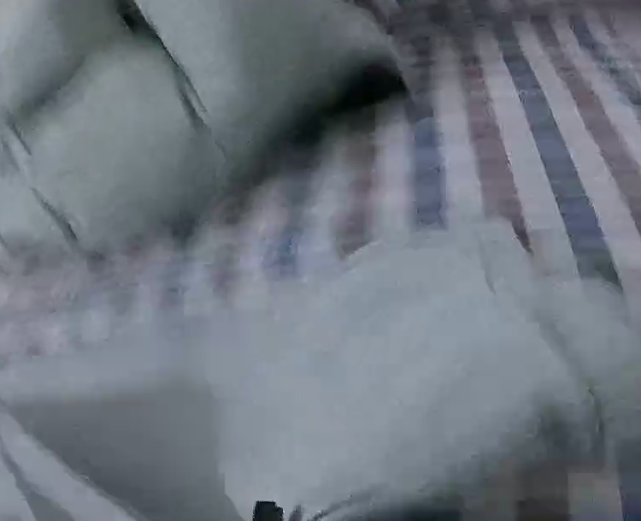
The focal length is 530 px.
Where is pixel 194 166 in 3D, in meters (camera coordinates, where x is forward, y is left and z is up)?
(0.395, 0.095, 0.075)

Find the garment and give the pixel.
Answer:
(376,371)

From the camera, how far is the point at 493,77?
0.47 m

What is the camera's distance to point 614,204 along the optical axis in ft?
1.02

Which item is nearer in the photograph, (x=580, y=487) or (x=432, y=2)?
(x=580, y=487)

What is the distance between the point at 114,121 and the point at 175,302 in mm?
161

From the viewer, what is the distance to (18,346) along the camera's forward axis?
40.9 centimetres

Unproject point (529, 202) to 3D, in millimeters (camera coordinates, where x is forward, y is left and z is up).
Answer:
(332, -138, 44)

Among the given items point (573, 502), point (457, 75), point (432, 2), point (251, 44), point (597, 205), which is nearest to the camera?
point (573, 502)

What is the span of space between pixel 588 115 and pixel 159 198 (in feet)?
1.17

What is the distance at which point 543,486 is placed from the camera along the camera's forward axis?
19.8cm

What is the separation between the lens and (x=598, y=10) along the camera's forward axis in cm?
55.0

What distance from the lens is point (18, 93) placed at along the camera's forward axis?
16.26 inches

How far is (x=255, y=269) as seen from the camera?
0.36m

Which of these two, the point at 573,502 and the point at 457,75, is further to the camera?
the point at 457,75

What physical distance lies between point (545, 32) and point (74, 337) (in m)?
0.59

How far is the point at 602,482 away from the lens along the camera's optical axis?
19.0 cm

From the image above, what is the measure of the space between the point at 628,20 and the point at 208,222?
0.58 meters
